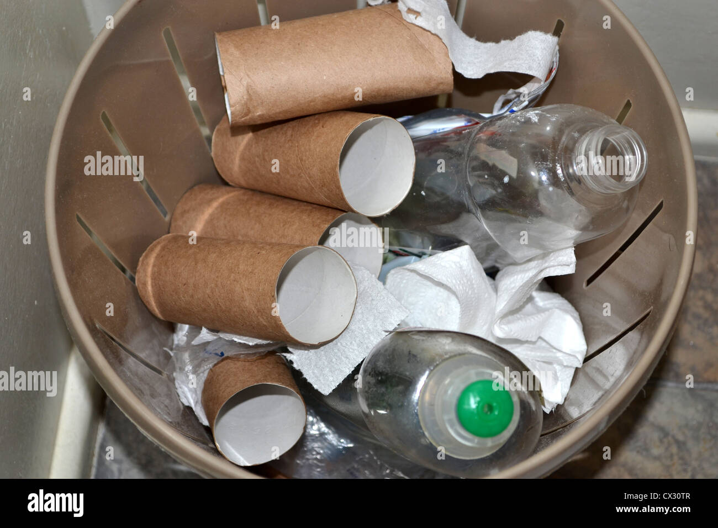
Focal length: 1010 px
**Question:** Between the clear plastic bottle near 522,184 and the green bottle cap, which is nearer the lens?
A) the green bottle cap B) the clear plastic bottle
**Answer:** A) the green bottle cap

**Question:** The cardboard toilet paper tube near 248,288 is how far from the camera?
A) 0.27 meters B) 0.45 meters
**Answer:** B) 0.45 meters

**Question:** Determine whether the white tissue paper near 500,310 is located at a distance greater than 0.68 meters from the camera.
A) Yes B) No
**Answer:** B) No

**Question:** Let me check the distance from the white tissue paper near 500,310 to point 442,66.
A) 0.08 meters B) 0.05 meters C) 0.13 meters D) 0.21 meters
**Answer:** C) 0.13 meters

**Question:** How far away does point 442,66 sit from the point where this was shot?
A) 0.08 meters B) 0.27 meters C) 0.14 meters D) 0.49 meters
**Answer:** D) 0.49 meters

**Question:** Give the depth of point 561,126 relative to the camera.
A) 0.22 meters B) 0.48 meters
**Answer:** B) 0.48 meters

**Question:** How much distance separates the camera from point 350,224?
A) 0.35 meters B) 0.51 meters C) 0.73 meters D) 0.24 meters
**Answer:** B) 0.51 meters

